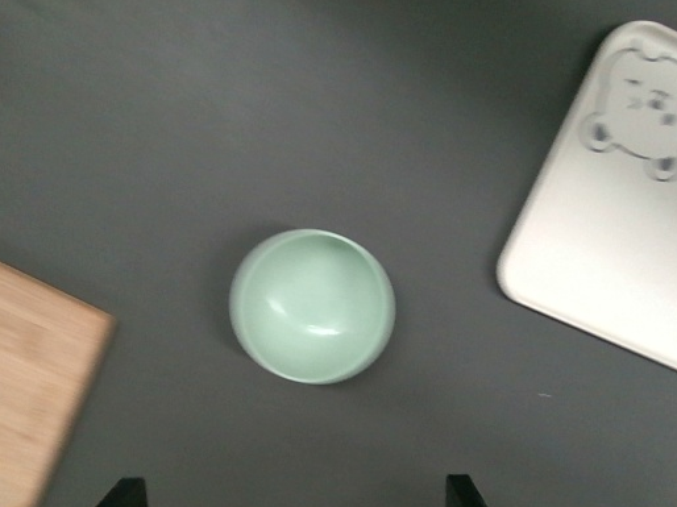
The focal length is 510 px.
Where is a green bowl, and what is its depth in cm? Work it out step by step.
Pixel: (310, 294)
Edge pixels: (288, 378), (336, 235)
Span in pixels = sqrt((336 - 288)^2 + (378 - 235)^2) = 151 px
Physical span ≈ 13.5 cm
Distance from the camera = focal length * physical span / span in pixels = 510 * 13.5 / 151 = 45.6 cm
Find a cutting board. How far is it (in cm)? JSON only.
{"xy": [3, 350], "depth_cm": 48.8}
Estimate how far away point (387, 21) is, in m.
0.451
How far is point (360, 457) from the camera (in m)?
0.530
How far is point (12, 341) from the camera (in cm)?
48.6
